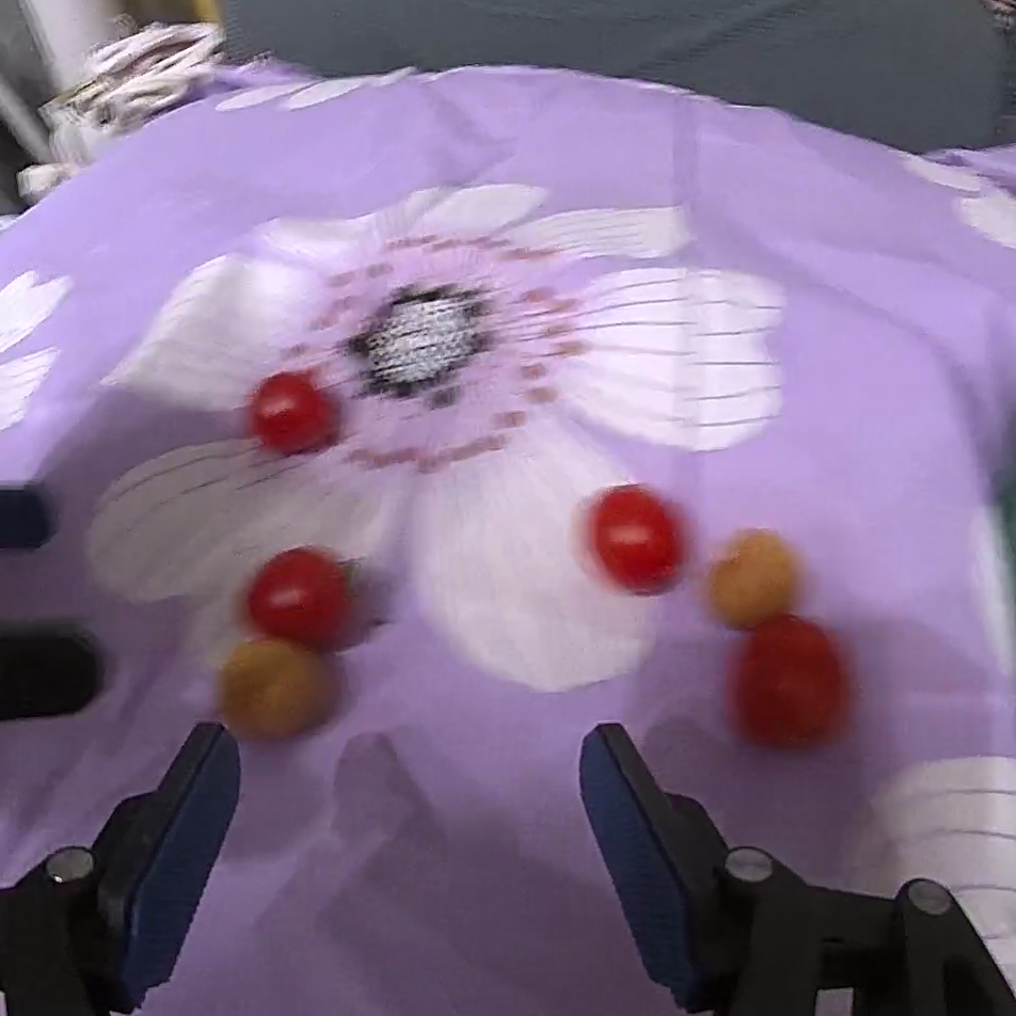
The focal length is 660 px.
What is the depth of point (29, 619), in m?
0.170
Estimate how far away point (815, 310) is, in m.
0.180
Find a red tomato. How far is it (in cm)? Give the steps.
Location: (300, 596)
Edges: (252, 581), (351, 609)
Span in the image = sqrt((351 - 252)^2 + (609 - 581)^2) = 103 px
Actual span ≈ 2.7 cm
Distance from the camera = focal length * actual span / span in the image = 660 * 2.7 / 103 = 17.3 cm
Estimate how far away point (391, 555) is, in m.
0.186
